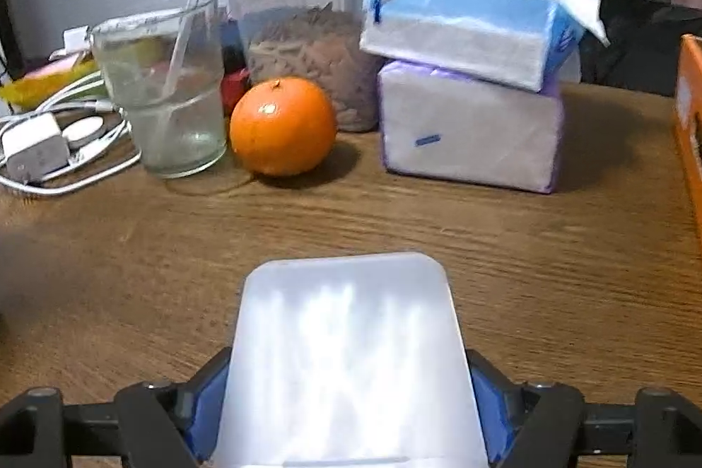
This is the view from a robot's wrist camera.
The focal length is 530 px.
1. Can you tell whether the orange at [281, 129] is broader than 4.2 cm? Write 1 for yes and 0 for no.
1
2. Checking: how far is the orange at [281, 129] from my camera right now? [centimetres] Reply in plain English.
Seen from the camera, the orange at [281, 129] lies at a depth of 29.3 cm.
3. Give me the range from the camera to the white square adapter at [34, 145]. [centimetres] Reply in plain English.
From where the picture was taken, the white square adapter at [34, 145] is about 34.2 cm away.
